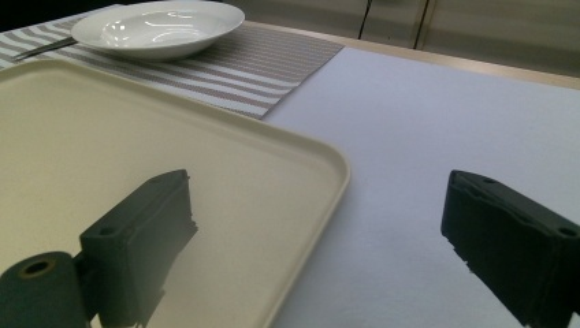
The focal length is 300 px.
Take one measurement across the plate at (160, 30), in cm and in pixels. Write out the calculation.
Actual span: about 18.5 cm
Edge pixels: (71, 31), (231, 31)
Span in the image = 231 - 71 = 160 px
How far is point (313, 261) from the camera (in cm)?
16.0
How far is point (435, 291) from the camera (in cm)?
14.8
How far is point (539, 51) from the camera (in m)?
1.025
